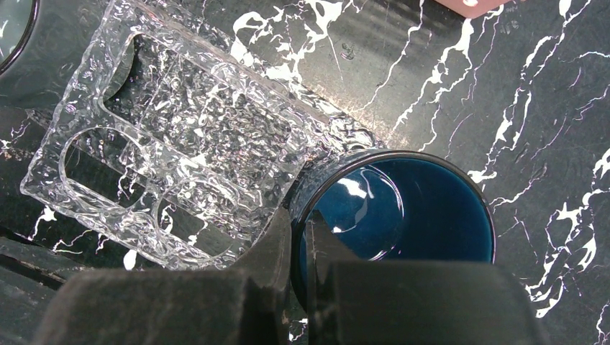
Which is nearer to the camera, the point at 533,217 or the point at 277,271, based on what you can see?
the point at 277,271

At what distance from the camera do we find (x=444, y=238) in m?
0.161

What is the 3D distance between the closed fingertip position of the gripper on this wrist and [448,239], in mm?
83

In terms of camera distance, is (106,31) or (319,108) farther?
(319,108)

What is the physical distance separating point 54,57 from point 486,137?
0.261 meters

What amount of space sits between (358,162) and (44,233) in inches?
9.07

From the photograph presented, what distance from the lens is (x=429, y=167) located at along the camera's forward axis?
0.470 ft

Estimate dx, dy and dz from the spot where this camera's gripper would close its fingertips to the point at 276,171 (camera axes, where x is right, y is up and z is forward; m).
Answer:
(-0.013, 0.021, 0.072)

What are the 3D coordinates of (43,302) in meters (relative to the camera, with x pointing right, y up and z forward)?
(-0.195, -0.095, 0.229)

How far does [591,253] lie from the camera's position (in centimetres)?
24.9

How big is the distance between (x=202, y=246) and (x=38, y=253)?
0.383 feet

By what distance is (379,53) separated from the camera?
0.710ft

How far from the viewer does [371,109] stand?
0.221 metres

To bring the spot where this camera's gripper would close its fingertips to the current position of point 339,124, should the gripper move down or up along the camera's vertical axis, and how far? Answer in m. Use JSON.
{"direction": "up", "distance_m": 0.053}

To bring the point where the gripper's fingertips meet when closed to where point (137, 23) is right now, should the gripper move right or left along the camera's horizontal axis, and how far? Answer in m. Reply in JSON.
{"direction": "left", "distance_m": 0.060}

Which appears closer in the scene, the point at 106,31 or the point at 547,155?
the point at 106,31

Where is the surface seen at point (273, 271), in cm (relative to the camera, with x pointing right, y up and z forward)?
(-0.8, -2.3, 7.6)

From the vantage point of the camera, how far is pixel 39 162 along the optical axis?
13.2cm

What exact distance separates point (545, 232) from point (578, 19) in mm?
159

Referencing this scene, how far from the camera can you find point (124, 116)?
209 millimetres

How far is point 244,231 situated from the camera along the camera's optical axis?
0.226 metres

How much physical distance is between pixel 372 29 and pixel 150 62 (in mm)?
152

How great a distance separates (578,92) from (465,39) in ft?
0.319

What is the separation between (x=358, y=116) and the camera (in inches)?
8.72

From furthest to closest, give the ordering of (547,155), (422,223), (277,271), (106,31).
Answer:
(547,155) → (422,223) → (106,31) → (277,271)

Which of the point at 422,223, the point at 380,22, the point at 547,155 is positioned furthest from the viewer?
the point at 547,155

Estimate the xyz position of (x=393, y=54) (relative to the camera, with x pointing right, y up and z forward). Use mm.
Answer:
(61, 85, 217)
